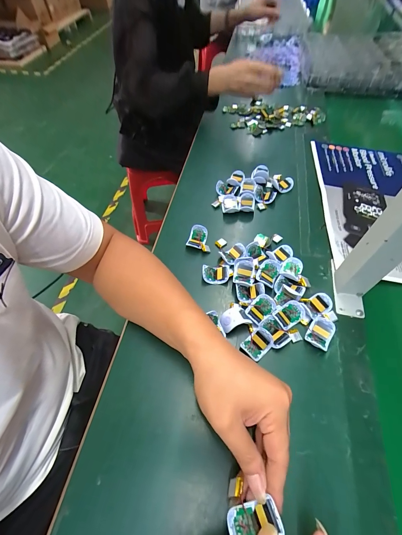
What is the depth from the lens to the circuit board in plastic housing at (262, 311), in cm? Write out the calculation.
Opposite edges: (249, 319), (272, 298)
True span parallel to the image plane ≈ 4.3 cm
Span in pixels = √((272 − 249)² + (319 − 298)²) = 31 px
Focal length ≈ 260 px
Distance = focal length × true span ÷ span in pixels = 260 × 4.3 ÷ 31 = 36.1 cm
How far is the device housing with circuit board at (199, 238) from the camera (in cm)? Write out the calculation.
Opposite edges: (201, 225), (202, 251)
True span parallel to the image plane ≈ 4.6 cm
Span in pixels = √((202 − 201)² + (251 − 225)²) = 26 px
Distance = focal length × true span ÷ span in pixels = 260 × 4.6 ÷ 26 = 46.0 cm
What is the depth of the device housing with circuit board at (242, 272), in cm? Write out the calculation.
Opposite edges: (243, 257), (243, 283)
True span parallel to the image plane ≈ 4.0 cm
Span in pixels = 283 − 257 = 26 px
Distance = focal length × true span ÷ span in pixels = 260 × 4.0 ÷ 26 = 40.0 cm
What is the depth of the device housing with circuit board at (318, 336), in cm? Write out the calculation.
Opposite edges: (327, 319), (314, 346)
True span parallel to the image plane ≈ 4.2 cm
Span in pixels = √((327 − 314)² + (346 − 319)²) = 30 px
Distance = focal length × true span ÷ span in pixels = 260 × 4.2 ÷ 30 = 36.4 cm
